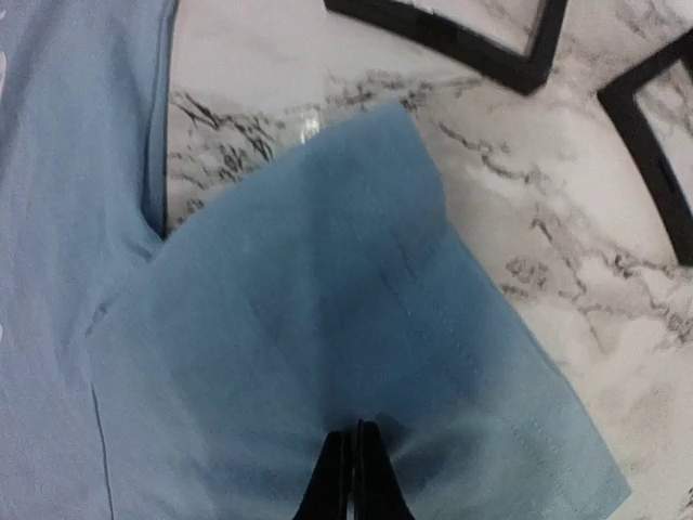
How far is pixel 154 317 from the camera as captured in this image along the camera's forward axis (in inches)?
3.80

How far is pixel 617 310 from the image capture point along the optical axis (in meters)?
0.10

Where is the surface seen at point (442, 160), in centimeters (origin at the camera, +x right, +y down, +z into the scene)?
(2.8, -2.6, 9.6)

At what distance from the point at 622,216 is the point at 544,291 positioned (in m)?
0.04

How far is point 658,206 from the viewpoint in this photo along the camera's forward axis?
93 millimetres

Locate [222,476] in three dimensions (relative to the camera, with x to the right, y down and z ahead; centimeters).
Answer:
(-3.5, 6.5, 9.6)

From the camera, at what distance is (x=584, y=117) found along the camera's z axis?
0.10 meters

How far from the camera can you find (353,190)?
9.5 centimetres

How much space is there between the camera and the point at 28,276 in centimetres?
9.9

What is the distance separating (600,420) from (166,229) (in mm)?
150

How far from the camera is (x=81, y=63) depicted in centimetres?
9.8

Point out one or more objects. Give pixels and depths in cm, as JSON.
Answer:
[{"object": "marble table", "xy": [606, 271], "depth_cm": 9.5}]

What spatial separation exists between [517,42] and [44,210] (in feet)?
0.53

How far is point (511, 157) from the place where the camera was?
0.314 ft

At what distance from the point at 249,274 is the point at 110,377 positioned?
5.8 cm
